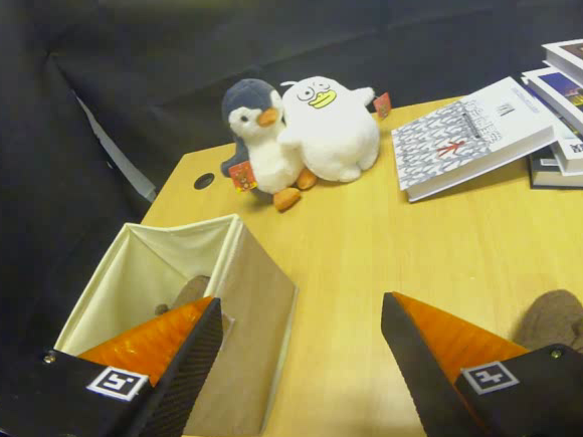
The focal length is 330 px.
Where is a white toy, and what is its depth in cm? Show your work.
Position in the image: (334, 132)
Endpoints: (286, 126), (379, 133)
Apparent size = sqrt((379 - 286)**2 + (133 - 126)**2) = 93 px
Physical size ~ 15.2 cm
Distance from the camera = focal length * physical size / apparent size = 330 * 15.2 / 93 = 53.9 cm
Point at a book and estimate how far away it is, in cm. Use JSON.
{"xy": [495, 127], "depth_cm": 41.0}
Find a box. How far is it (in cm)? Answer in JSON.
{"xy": [155, 257], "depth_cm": 40.7}
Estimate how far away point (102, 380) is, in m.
0.06
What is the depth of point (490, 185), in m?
0.42
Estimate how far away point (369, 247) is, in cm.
43.4
